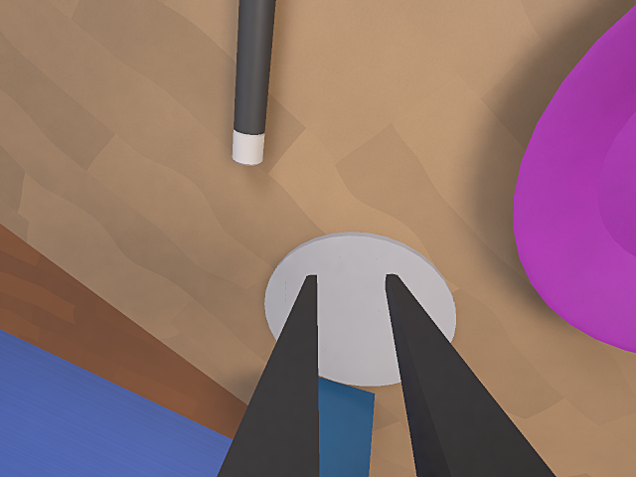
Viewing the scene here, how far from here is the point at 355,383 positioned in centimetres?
24.0

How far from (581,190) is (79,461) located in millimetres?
659

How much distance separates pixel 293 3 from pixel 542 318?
18.1cm

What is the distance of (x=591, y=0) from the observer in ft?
0.45

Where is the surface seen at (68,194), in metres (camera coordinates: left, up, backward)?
(0.133, 0.023, -0.215)

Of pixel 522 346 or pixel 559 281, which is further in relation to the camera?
pixel 522 346

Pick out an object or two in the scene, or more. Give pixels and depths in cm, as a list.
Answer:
- block [344, 429]: 22.2 cm
- coaster [357, 301]: 21.0 cm

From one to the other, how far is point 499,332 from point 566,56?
5.13 inches

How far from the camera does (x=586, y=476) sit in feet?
0.82

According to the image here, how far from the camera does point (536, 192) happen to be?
0.501ft

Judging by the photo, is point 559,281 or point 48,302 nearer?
point 559,281

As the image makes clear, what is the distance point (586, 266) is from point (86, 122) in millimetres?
234

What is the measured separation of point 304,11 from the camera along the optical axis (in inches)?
6.03

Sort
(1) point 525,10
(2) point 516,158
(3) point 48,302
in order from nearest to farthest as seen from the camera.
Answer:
(1) point 525,10 → (2) point 516,158 → (3) point 48,302

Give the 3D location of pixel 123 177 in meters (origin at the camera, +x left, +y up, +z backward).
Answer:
(0.098, 0.031, -0.204)

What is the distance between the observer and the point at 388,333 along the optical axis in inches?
8.54

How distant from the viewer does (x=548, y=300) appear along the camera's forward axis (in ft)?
0.56

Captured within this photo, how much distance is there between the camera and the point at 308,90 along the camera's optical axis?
16.7 cm
